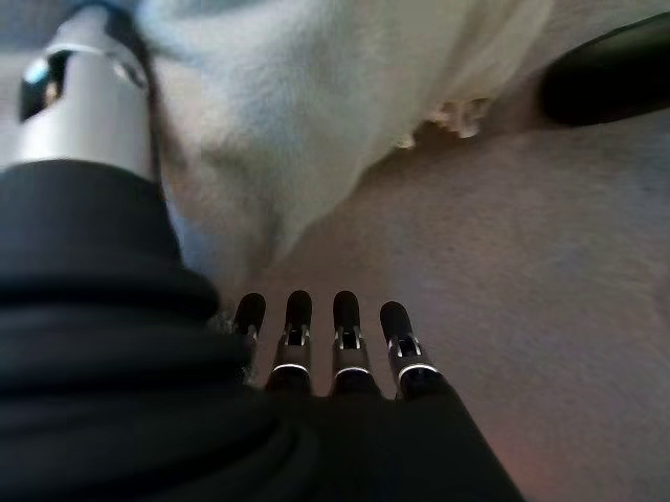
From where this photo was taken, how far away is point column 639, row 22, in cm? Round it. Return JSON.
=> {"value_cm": 23}
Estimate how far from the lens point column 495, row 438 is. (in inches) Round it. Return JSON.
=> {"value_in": 19}
